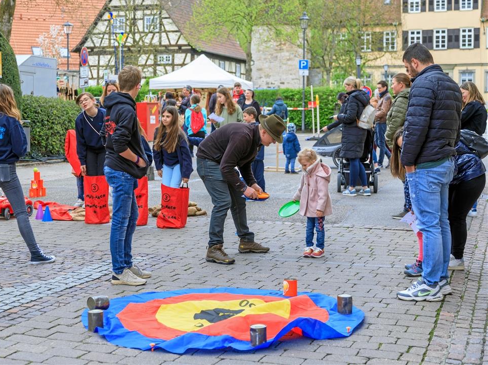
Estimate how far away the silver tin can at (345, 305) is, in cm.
534.8
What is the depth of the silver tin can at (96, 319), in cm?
503.9
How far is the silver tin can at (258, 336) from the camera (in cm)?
457.8
